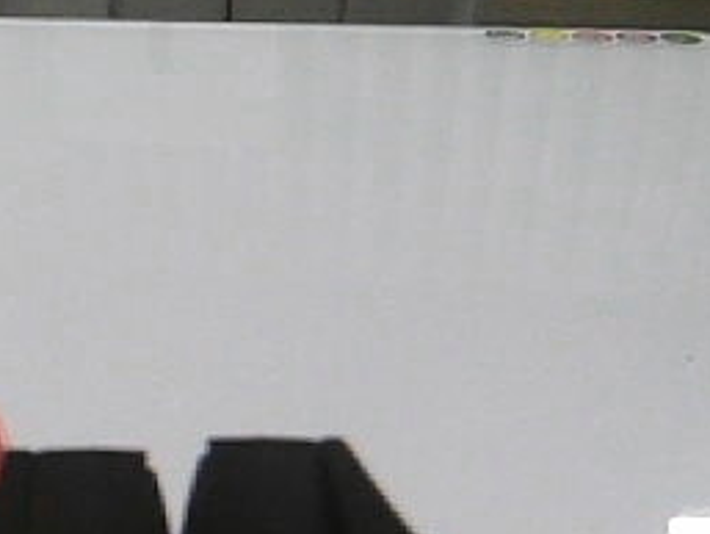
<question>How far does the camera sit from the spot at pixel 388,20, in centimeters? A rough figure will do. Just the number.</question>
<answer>122</answer>
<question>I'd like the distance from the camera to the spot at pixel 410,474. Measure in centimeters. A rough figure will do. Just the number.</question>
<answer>46</answer>
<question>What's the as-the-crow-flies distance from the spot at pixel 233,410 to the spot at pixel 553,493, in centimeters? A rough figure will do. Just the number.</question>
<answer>11</answer>
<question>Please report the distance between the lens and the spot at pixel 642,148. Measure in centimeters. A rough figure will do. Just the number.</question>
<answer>73</answer>
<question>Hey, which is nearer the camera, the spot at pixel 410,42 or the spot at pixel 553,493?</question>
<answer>spot at pixel 553,493</answer>
